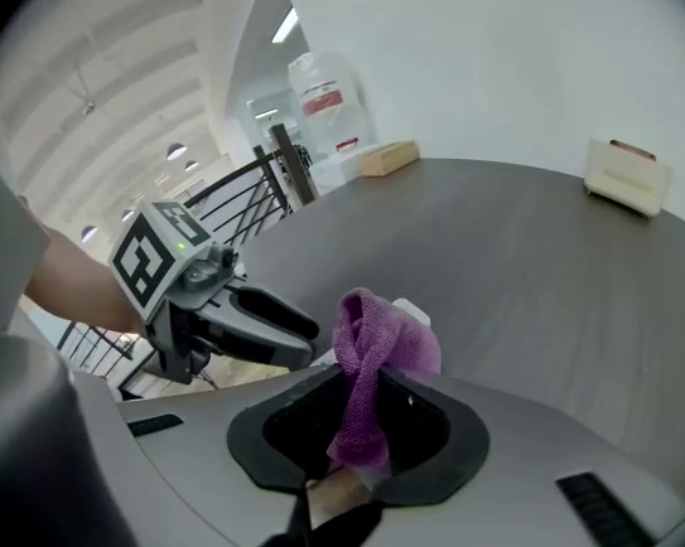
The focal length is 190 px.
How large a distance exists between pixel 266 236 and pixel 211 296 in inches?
18.82

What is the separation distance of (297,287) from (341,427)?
25.1 centimetres

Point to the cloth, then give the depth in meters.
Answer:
(370, 361), 0.097 meters

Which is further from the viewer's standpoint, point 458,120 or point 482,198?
point 458,120

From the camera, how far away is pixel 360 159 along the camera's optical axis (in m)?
0.672

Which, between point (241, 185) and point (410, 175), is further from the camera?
point (241, 185)

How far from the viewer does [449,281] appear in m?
0.222

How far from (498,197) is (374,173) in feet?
1.510

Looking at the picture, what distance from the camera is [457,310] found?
19.0 cm

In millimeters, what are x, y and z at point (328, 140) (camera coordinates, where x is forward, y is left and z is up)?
(729, 69, 577)

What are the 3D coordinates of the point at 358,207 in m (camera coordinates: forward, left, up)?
(0.492, -0.043, 0.178)

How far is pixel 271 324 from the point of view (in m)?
0.161

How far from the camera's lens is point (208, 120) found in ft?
10.371

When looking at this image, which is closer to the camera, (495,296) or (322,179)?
(495,296)

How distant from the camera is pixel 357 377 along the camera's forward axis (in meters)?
0.096

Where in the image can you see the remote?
(411, 315)

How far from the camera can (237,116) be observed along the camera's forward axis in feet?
9.382

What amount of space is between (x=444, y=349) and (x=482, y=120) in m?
0.697

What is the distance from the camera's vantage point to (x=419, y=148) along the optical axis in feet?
2.169
